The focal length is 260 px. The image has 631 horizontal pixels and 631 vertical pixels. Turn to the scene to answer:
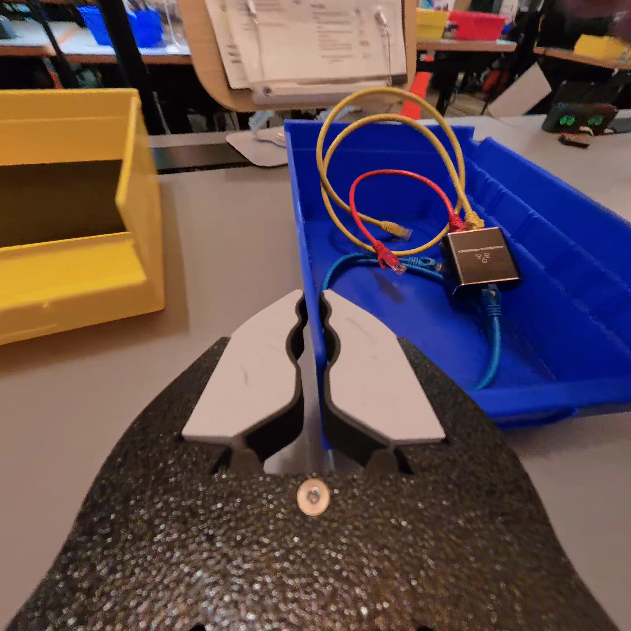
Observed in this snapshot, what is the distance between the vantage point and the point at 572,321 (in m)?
0.192

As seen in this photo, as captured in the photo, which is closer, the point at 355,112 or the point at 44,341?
the point at 44,341

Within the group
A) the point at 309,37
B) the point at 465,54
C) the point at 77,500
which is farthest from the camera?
the point at 465,54

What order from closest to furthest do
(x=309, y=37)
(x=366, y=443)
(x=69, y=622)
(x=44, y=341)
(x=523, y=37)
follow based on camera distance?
(x=69, y=622)
(x=366, y=443)
(x=44, y=341)
(x=309, y=37)
(x=523, y=37)

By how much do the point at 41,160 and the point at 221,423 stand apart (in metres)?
0.463

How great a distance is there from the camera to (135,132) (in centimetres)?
24.3

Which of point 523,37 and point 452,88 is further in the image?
point 523,37

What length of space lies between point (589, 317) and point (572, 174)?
19.63 inches

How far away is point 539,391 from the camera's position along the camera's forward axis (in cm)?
13.3

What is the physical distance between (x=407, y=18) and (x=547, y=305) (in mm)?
476

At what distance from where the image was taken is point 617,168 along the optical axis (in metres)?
0.525

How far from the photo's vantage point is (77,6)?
2.161m

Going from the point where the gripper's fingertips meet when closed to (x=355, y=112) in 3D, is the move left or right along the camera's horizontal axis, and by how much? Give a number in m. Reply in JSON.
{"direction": "right", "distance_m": 0.070}

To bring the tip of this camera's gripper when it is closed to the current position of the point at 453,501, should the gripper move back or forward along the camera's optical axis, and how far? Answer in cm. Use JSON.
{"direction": "back", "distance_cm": 9.4}

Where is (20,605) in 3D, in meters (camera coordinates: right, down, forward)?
(-0.136, 0.134, 0.122)

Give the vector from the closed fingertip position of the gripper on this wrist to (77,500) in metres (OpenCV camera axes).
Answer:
(-0.132, 0.114, 0.004)

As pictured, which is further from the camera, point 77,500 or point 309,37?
point 309,37

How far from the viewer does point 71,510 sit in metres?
0.145

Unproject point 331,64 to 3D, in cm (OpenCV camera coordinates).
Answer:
(2.2, -34.6, 36.6)

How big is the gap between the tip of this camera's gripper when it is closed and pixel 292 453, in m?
0.103

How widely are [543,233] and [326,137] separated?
21.7cm

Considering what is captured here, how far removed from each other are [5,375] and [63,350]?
35 millimetres

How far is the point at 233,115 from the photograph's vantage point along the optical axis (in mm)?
1775

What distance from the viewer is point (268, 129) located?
1.742ft

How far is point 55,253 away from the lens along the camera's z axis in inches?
10.68

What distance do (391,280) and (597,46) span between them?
356.9 centimetres

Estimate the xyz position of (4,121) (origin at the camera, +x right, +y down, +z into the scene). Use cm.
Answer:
(-34.9, -21.7, 29.7)
